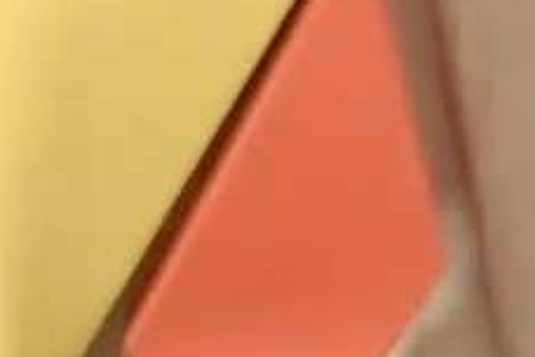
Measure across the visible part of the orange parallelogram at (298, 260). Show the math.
Actual size ≈ 2.7 cm
Endpoints: (196, 202), (410, 325)
Apparent size = √((410 - 196)² + (325 - 202)²) = 247 px
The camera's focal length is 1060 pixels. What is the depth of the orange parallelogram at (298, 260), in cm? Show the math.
Distance from the camera = focal length × actual size / apparent size = 1060 × 2.7 / 247 = 11.6 cm
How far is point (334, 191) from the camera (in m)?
0.108
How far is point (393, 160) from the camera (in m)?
0.107
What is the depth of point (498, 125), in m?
0.101
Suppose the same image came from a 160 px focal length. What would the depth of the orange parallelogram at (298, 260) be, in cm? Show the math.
Distance from the camera = focal length × actual size / apparent size = 160 × 2.7 / 247 = 1.7 cm
